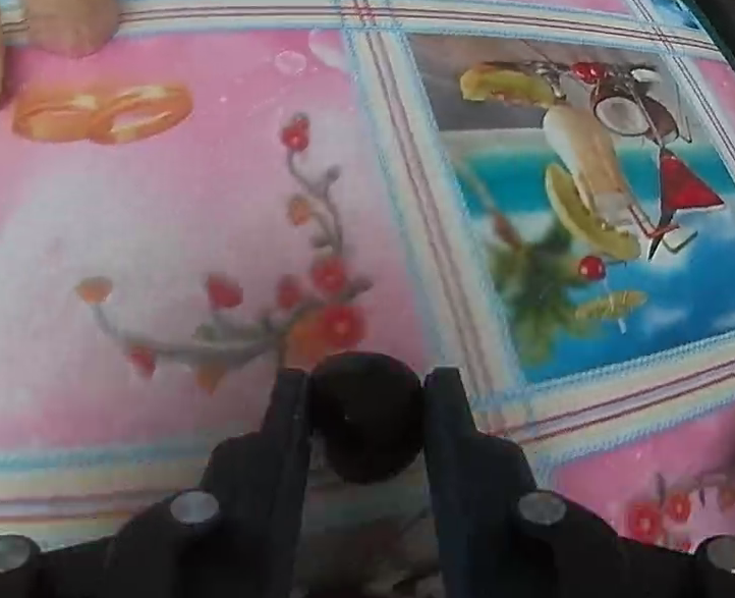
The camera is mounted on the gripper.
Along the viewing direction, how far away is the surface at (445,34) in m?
0.207 metres
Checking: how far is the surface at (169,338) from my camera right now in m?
0.139 metres
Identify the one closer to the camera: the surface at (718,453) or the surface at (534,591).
the surface at (534,591)
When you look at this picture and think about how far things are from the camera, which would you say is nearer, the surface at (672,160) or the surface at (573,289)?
the surface at (573,289)
